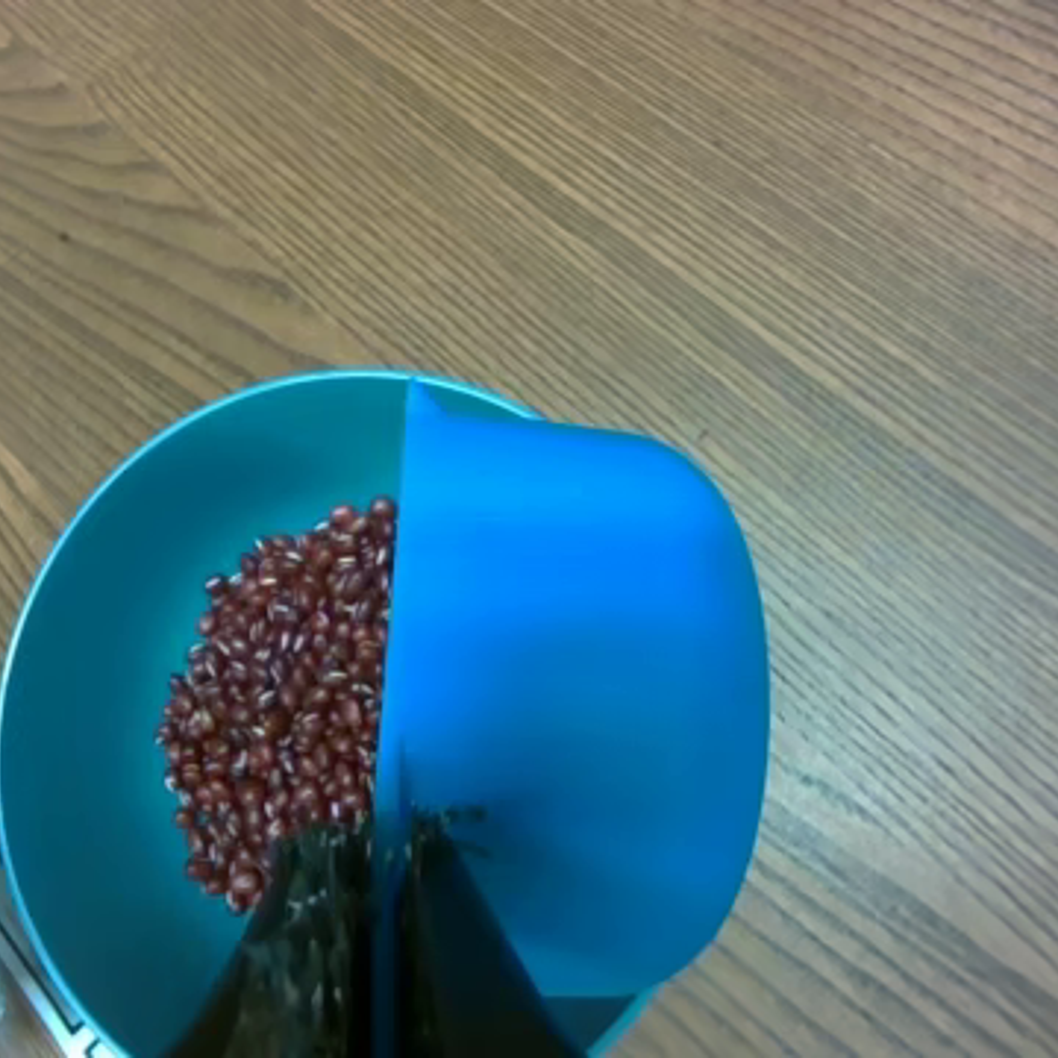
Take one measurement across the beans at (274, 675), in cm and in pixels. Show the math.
Real size: about 10.0 cm
Endpoints: (249, 905), (290, 537)
Size in the image = sqrt((290 - 249)^2 + (905 - 537)^2) = 370 px
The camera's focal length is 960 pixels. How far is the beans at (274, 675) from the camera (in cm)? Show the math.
Distance from the camera = focal length * real size / size in the image = 960 * 10.0 / 370 = 25.9 cm
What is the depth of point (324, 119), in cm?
36.9
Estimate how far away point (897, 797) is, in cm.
27.6
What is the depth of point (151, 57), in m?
0.392
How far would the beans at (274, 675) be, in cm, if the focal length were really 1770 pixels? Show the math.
Distance from the camera = focal length * real size / size in the image = 1770 * 10.0 / 370 = 47.8 cm
